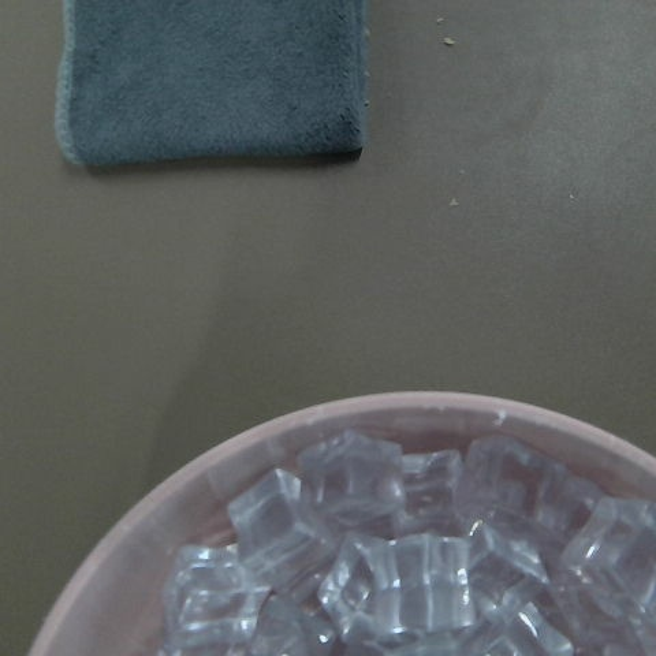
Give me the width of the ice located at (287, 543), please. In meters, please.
0.026 m
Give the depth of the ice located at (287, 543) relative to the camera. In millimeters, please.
185 mm
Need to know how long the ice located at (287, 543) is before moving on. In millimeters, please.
38 mm
